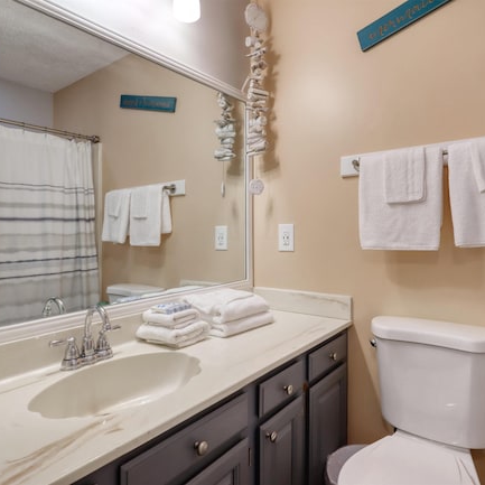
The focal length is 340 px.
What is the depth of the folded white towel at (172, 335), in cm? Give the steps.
Endpoints: (135, 336), (209, 332)
True size: about 26.1 cm
Apparent size = sqrt((209 - 135)^2 + (336 - 332)^2) = 74 px
Distance = focal length * true size / apparent size = 340 * 26.1 / 74 = 119.9 cm
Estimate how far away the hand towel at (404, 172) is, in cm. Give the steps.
Endpoints: (404, 149), (404, 203)
True size: about 20.1 cm
Apparent size = 203 - 149 = 54 px
Distance = focal length * true size / apparent size = 340 * 20.1 / 54 = 126.6 cm
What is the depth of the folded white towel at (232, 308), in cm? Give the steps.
Endpoints: (184, 298), (269, 309)
True size: about 34.7 cm
Apparent size = sqrt((269 - 184)^2 + (309 - 298)^2) = 86 px
Distance = focal length * true size / apparent size = 340 * 34.7 / 86 = 137.2 cm
